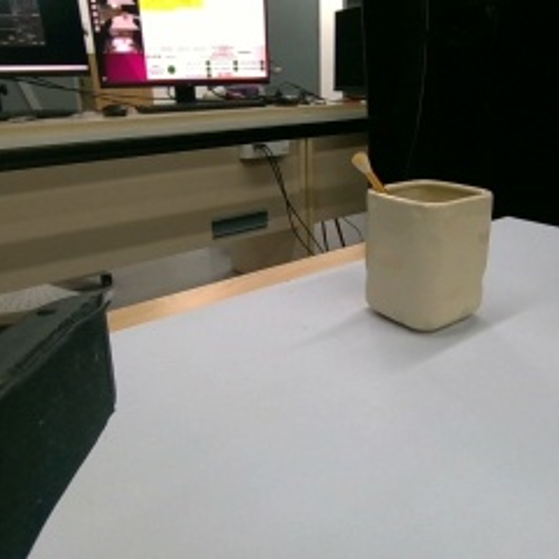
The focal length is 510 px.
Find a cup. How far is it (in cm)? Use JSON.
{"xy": [429, 255], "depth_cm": 37.8}
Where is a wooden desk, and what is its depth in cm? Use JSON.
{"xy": [92, 222], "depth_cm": 139.0}
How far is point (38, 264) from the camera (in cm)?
134.7
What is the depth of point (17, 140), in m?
1.171
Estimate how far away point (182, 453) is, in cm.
28.5
